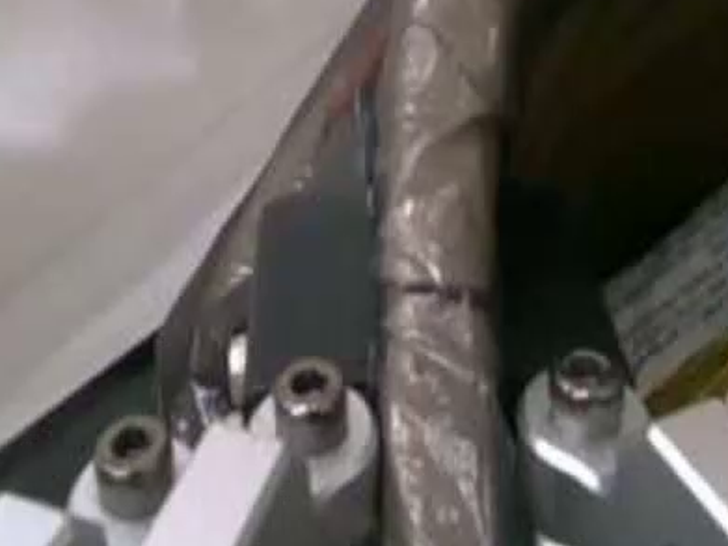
> Which of the two, pixel (120, 474) or pixel (153, 25), is further from the camera?
pixel (153, 25)
> At what distance from the camera does pixel (30, 159) appear, in metres?
0.302
> 0.5 m: is pixel (175, 36) farther than that from the camera?
no
> Is pixel (228, 507) nearer the camera than pixel (79, 136), or is it the reverse?
pixel (228, 507)
> How far does pixel (153, 25) sit from pixel (79, 136), in metres?
0.039
> 0.15 m — is pixel (231, 543) closer than that to the camera?
yes
